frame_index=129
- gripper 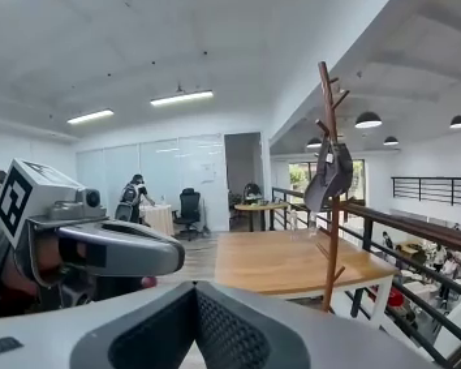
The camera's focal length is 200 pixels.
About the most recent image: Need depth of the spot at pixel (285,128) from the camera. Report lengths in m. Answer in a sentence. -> That's 3.28 m.
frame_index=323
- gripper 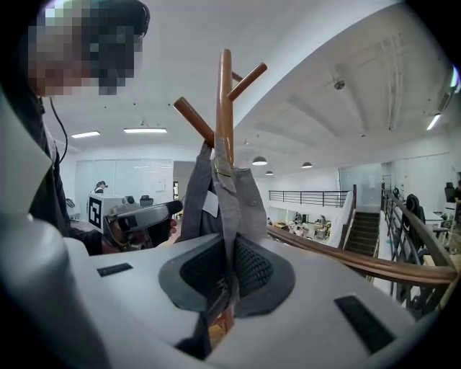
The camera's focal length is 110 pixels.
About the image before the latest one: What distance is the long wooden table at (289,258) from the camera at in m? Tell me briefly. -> Roughly 1.12 m from the viewpoint.
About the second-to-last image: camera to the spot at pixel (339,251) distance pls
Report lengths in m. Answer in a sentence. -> It's about 1.17 m away.
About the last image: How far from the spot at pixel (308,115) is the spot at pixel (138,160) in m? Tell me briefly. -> ~5.54 m
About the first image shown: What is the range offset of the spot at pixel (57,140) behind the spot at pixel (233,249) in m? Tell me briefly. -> Around 2.56 m, I think.
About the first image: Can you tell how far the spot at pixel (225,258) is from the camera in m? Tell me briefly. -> 1.17 m.
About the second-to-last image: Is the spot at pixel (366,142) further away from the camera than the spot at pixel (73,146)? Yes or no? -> Yes.
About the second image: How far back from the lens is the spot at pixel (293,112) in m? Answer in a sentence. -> It's about 2.53 m away.
